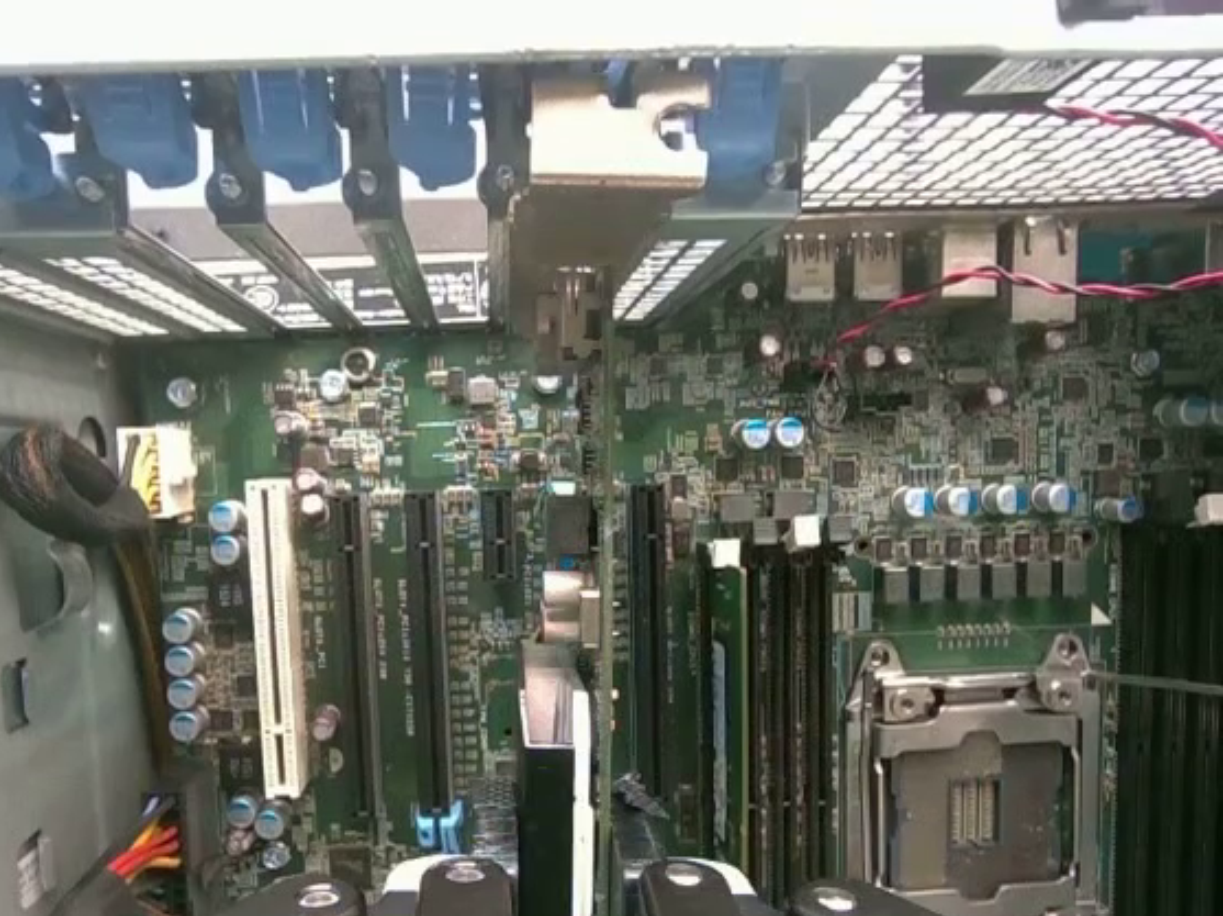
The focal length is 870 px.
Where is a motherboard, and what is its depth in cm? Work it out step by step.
Location: (864, 537)
Edges: (168, 647), (1120, 608)
Size in pixels = √((1120 − 168)² + (647 − 608)²) = 953 px
Actual size ≈ 27.2 cm
Depth = focal length × actual size ÷ size in pixels = 870 × 27.2 ÷ 953 = 24.8 cm
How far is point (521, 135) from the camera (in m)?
0.125
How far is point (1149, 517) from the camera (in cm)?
24.2
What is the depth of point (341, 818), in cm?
24.7
